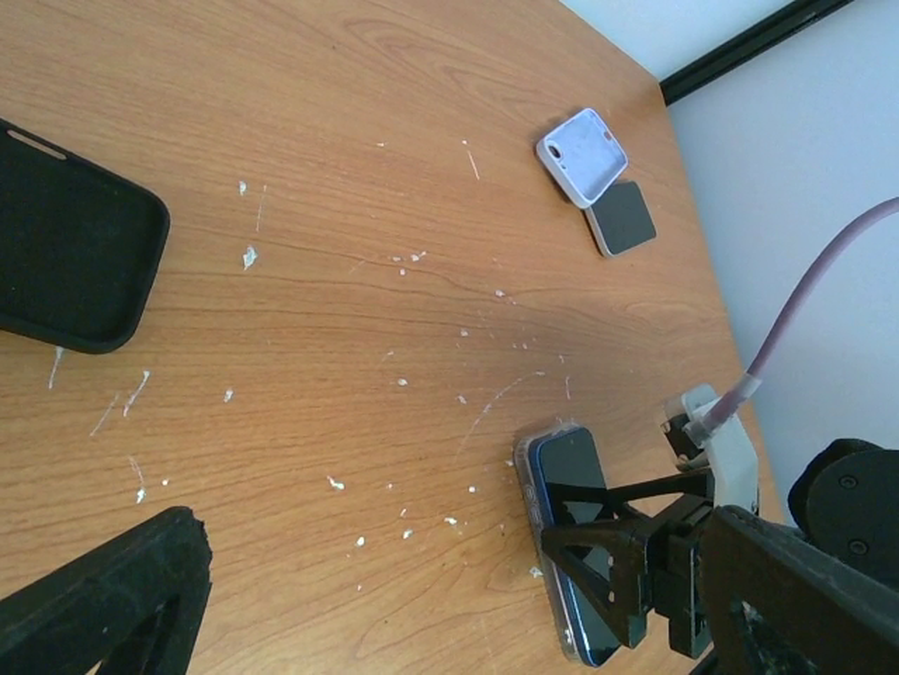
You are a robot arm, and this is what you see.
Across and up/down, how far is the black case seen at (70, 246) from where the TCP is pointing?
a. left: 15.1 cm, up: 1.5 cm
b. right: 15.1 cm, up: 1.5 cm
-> a.
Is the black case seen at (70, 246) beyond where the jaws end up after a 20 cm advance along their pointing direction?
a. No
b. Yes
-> a.
